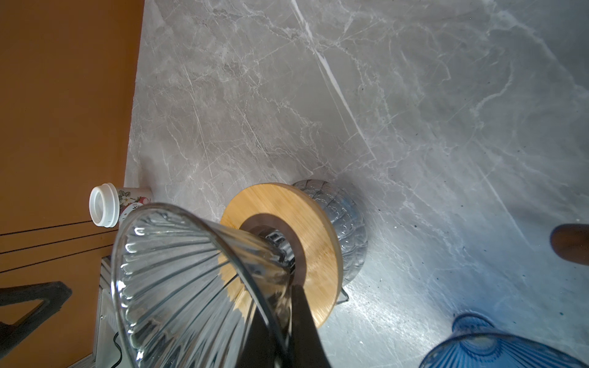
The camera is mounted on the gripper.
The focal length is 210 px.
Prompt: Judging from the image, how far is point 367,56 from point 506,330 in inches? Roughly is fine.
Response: roughly 10 in

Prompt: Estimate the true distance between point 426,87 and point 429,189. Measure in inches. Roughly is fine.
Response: roughly 3 in

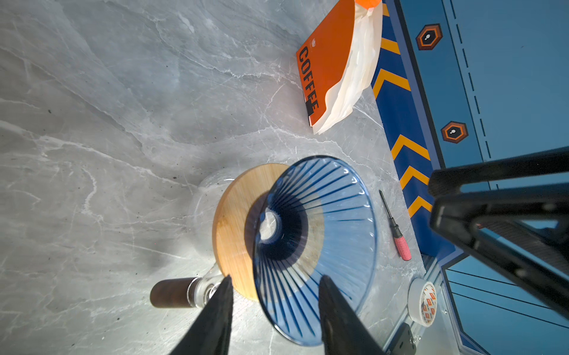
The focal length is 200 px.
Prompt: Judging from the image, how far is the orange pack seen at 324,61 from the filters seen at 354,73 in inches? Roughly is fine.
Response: roughly 2 in

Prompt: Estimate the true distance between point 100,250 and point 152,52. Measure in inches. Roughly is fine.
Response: roughly 8 in

